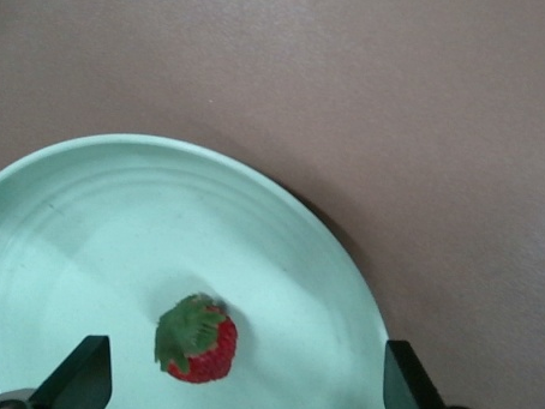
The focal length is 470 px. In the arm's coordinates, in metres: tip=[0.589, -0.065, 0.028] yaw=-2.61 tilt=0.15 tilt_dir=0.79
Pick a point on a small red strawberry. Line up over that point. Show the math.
Small red strawberry: at (195, 349)
Going straight down, the gripper lands at: (263, 329)
Offset right in the picture ~ -0.022 m
Offset up in the picture ~ 0.002 m
Picture right, in the arm's axes = (cos(yaw), sin(yaw)) = (cos(-2.61), sin(-2.61)) = (-0.862, -0.507)
Picture up, in the arm's axes = (-sin(yaw), cos(yaw)) = (0.507, -0.862)
Move = offset right * picture right + offset up * picture up = -0.022 * (-0.862, -0.507) + 0.002 * (0.507, -0.862) = (0.020, 0.009) m
Target = tip + move = (0.589, -0.065) + (0.020, 0.009) = (0.609, -0.056) m
Distance to move = sqrt(0.020**2 + 0.009**2) = 0.022 m
Lined up already (within 0.02 m)? 0.022 >= 0.02, so no
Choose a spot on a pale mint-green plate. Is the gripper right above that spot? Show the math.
Pale mint-green plate: at (96, 232)
Going straight down, the gripper lands at: (263, 329)
Offset right in the picture ~ -0.073 m
Offset up in the picture ~ 0.040 m
Picture right, in the arm's axes = (cos(yaw), sin(yaw)) = (cos(-2.61), sin(-2.61)) = (-0.862, -0.507)
Picture up, in the arm's axes = (-sin(yaw), cos(yaw)) = (0.507, -0.862)
Move = offset right * picture right + offset up * picture up = -0.073 * (-0.862, -0.507) + 0.040 * (0.507, -0.862) = (0.083, 0.003) m
Target = tip + move = (0.589, -0.065) + (0.083, 0.003) = (0.672, -0.062) m
Distance to move = sqrt(0.083**2 + 0.003**2) = 0.083 m
Lined up (within 0.02 m)? 0.083 >= 0.02, so no
